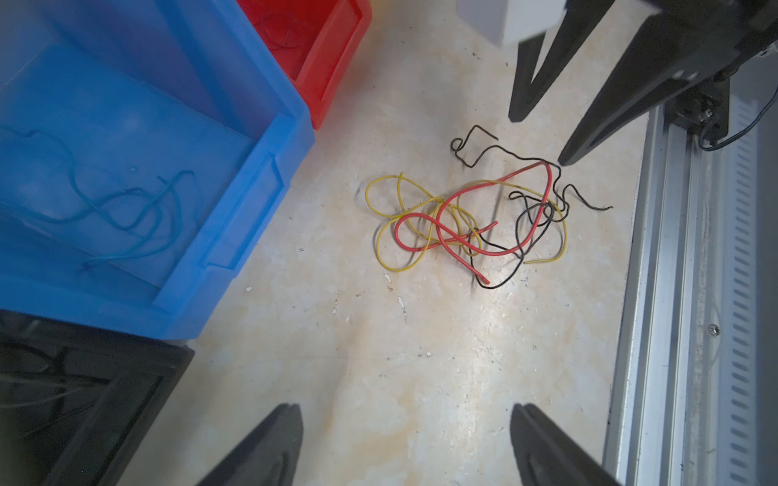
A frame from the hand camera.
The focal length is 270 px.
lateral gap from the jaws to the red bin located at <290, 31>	0.097 metres left.
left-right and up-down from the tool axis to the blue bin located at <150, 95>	0.194 metres left and 0.098 metres up.
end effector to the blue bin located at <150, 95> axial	0.182 metres.
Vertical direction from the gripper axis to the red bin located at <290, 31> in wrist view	Up.
